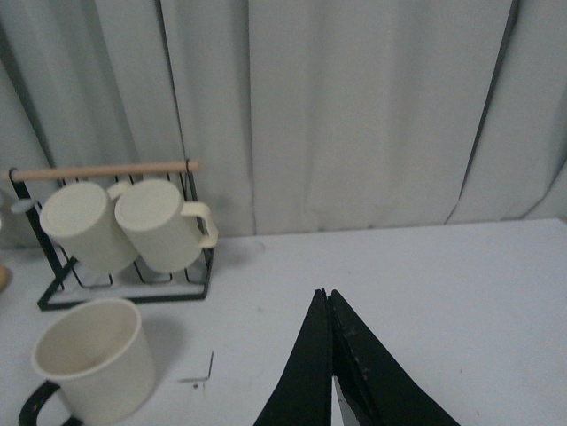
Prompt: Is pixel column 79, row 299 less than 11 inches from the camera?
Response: no

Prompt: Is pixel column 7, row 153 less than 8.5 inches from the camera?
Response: no

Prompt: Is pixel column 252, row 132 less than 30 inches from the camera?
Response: yes

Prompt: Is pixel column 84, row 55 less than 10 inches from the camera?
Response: no

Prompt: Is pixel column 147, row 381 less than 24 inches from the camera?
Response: yes

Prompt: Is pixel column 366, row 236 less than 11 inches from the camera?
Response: no

